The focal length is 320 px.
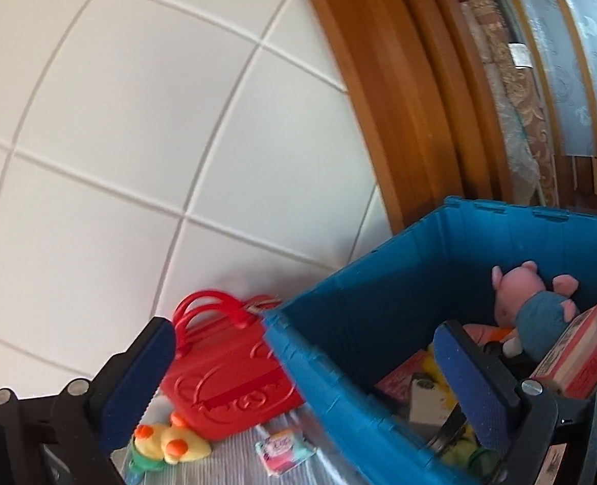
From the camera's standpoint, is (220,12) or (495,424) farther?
(220,12)

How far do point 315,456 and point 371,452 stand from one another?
1.103ft

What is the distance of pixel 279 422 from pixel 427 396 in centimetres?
34.0

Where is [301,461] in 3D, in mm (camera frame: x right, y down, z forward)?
(4, 391, 460)

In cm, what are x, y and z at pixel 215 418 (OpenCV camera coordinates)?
(-16.1, 34.5, 52.9)

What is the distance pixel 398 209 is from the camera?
0.692 m

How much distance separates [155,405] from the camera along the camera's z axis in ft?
2.038

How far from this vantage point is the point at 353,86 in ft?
2.009

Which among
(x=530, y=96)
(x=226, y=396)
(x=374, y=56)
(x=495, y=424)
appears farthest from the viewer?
(x=530, y=96)

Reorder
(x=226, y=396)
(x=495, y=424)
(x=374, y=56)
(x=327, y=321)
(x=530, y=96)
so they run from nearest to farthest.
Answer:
(x=495, y=424), (x=327, y=321), (x=226, y=396), (x=374, y=56), (x=530, y=96)

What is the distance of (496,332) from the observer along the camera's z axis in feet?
1.440

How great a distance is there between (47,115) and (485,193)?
1.088m

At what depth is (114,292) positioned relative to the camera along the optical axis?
563 mm

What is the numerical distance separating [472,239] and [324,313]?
29.8cm

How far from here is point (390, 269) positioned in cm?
49.6

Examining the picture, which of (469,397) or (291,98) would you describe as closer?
(469,397)

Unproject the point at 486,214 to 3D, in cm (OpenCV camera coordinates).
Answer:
(31.6, -4.5, 45.7)

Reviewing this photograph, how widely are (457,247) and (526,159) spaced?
553 millimetres

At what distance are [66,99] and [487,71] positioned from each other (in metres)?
1.163

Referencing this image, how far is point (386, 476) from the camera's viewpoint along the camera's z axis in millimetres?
198

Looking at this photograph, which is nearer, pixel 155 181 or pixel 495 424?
pixel 495 424

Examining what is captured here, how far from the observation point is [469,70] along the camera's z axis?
2.243 ft

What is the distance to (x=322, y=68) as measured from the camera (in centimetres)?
67.0
